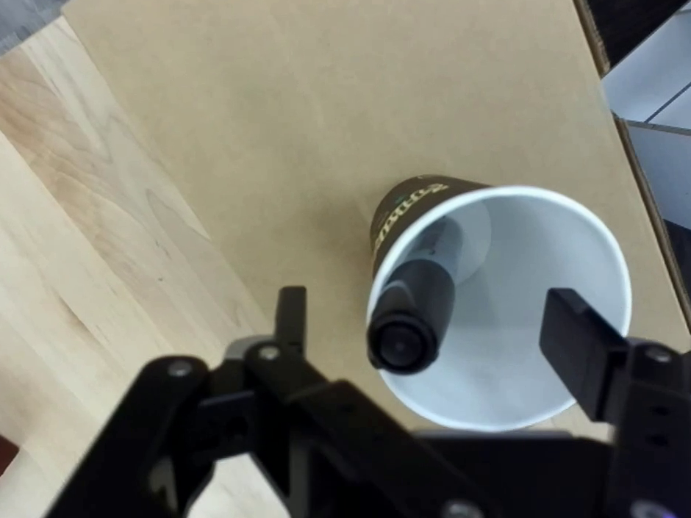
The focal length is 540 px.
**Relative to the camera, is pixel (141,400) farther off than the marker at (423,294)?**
no

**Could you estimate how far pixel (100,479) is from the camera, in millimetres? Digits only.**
81

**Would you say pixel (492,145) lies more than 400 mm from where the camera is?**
no

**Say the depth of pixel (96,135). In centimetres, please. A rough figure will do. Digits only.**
33

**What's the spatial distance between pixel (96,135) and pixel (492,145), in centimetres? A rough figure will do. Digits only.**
24

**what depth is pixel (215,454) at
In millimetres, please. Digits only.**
115

